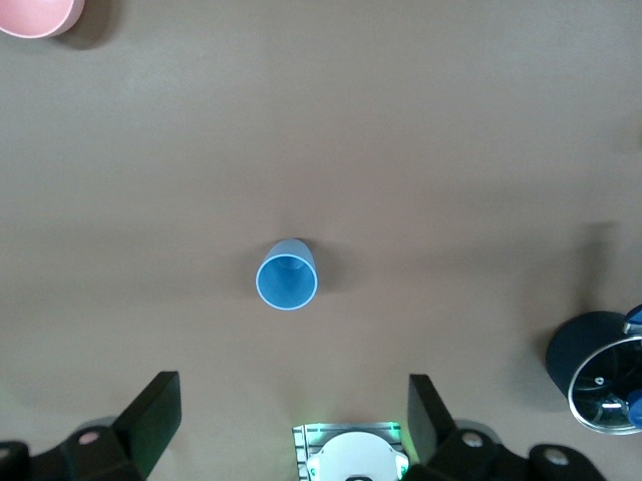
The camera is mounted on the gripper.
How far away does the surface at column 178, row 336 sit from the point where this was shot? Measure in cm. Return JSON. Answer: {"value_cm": 65.5}
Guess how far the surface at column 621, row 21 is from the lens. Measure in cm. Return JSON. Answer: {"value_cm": 48.6}
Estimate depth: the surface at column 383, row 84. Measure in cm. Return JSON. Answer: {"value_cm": 51.8}
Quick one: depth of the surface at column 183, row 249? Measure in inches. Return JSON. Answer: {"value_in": 23.7}
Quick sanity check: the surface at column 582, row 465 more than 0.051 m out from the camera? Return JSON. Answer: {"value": true}
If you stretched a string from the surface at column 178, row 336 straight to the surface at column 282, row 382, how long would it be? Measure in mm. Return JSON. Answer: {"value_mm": 196}
